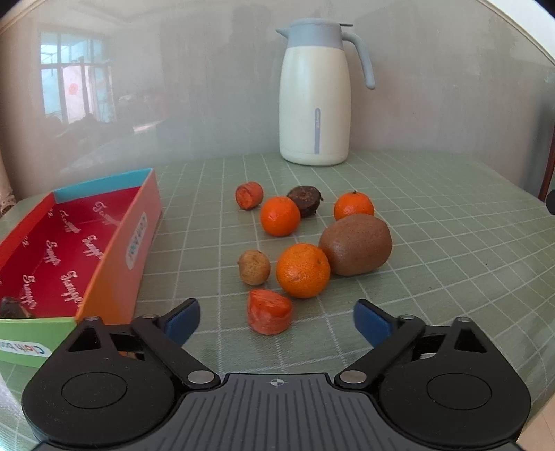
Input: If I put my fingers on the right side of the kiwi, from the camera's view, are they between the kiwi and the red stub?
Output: No.
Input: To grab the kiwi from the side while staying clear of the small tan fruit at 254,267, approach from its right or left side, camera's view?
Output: Right.
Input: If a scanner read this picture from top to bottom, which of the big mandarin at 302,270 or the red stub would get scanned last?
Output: The big mandarin.
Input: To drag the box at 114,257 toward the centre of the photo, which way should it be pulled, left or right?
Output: Right.
